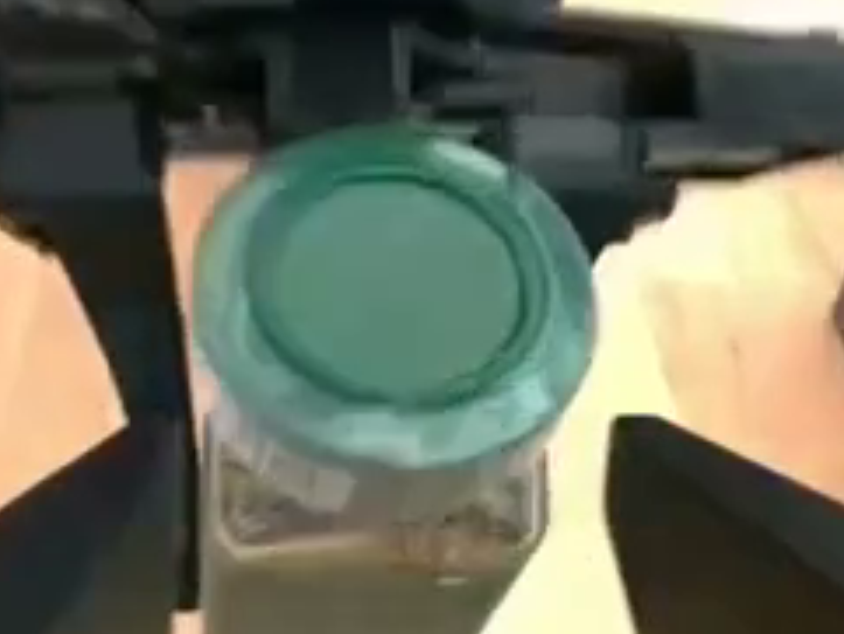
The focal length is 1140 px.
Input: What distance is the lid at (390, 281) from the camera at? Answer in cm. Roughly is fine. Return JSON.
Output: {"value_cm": 12}
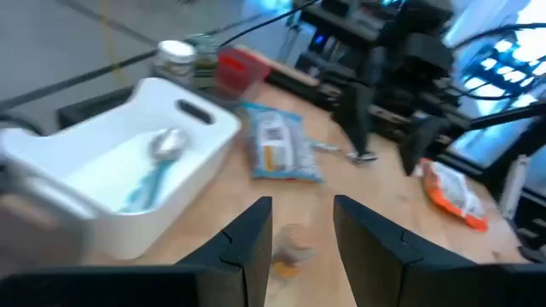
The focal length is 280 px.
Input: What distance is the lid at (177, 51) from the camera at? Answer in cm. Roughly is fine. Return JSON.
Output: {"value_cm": 37}
